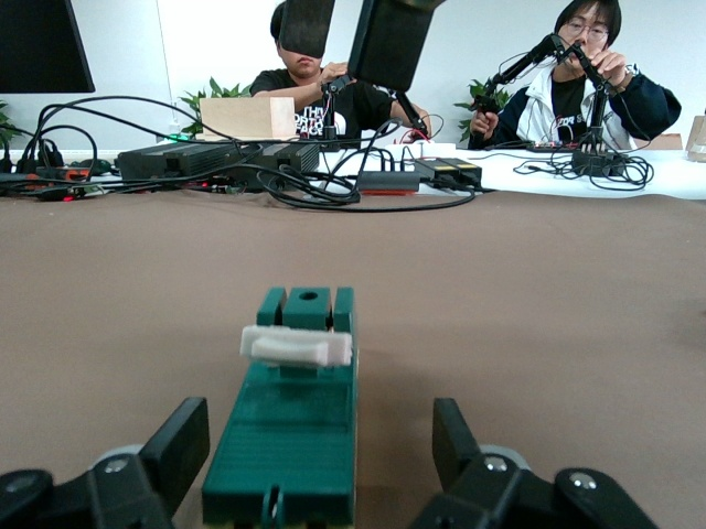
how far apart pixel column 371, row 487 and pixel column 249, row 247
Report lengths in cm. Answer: ~29.4 cm
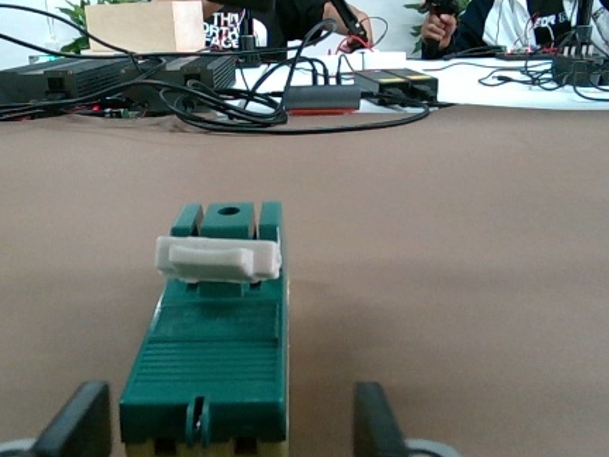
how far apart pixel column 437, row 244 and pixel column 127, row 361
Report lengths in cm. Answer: ~17.3 cm
